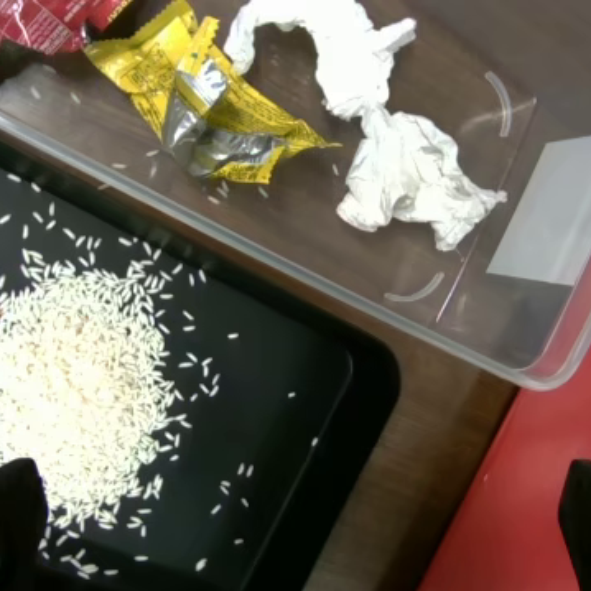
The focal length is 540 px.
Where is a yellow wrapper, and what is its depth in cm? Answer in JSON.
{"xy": [158, 65], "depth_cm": 24.6}
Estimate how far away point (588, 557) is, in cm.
8.6
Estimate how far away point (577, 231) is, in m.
0.247
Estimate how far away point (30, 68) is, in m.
0.242
